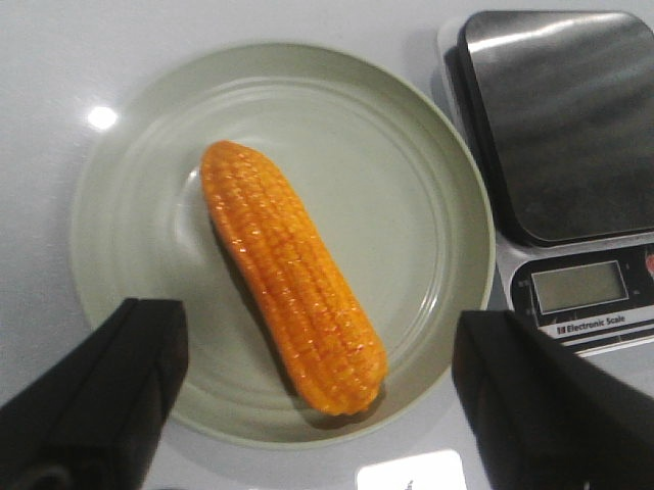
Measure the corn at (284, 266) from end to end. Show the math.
Real size ~ 13.6 cm
Endpoints: (217, 143), (363, 410)
Size in the image = sqrt((363 - 217)**2 + (410 - 143)**2) = 304 px
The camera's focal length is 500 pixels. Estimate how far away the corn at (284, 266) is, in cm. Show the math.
Depth = focal length * real size / size in the image = 500 * 13.6 / 304 = 22.4 cm
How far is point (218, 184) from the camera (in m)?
0.23
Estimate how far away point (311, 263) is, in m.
0.22
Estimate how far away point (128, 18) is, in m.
0.28
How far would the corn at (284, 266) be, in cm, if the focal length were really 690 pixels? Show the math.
Depth = focal length * real size / size in the image = 690 * 13.6 / 304 = 30.9 cm
